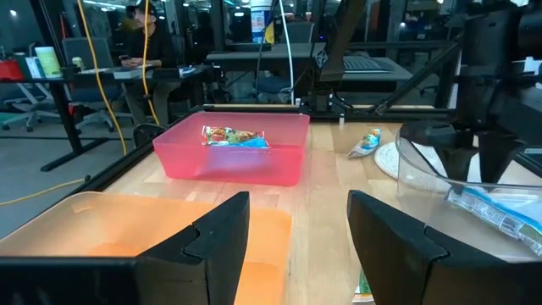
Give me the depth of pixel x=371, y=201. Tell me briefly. Depth: 9.2 centimetres.
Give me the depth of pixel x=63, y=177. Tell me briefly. Depth: 224.1 centimetres.
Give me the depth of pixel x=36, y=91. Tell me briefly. Depth: 345.5 centimetres.
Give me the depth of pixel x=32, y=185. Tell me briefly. Depth: 213.2 centimetres.
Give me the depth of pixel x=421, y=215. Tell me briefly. Depth: 36.1 centimetres.
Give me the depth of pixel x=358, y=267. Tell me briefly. Depth: 29.0 centimetres.
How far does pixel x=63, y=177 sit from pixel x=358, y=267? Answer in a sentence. It's about 267.4 centimetres.
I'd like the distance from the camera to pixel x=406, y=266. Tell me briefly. Looks like 6.6 centimetres.
